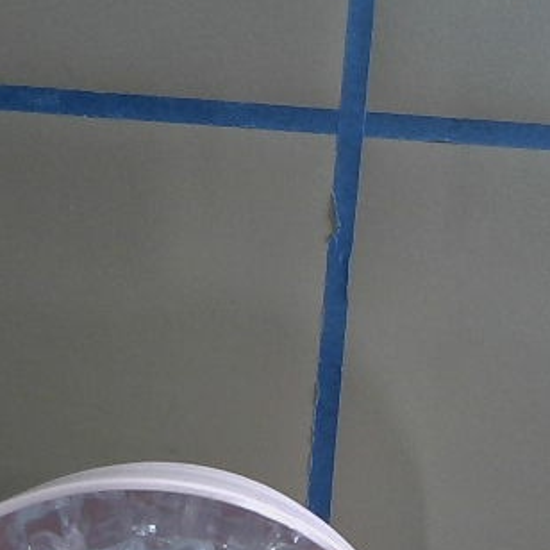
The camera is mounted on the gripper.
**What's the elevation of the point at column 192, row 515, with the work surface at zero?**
0.062 meters

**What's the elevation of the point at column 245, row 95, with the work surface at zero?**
0.000 meters

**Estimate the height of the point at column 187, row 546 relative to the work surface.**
0.062 meters

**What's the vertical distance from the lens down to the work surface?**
0.336 meters

